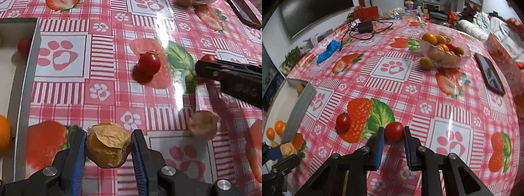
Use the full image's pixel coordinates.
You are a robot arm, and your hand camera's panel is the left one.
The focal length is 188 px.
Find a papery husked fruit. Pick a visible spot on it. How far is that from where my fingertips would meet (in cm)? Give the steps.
Where the fingertips would meet: at (107, 137), depth ≈ 13.1 cm
Papery husked fruit: at (108, 149), depth ≈ 10.3 cm
Forward = object depth - fingertip depth = 10.3 - 13.1 = -2.8 cm
Right of the fingertips ≈ 0.1 cm
Down from the fingertips ≈ 0.0 cm
Straight-line distance = sqrt(forward^2 + right^2 + down^2) = sqrt((-2.8)^2 + 0.1^2 + 0.0^2) = 2.8 cm
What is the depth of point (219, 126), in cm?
17.9
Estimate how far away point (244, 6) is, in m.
0.34
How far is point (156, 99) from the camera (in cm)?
18.7
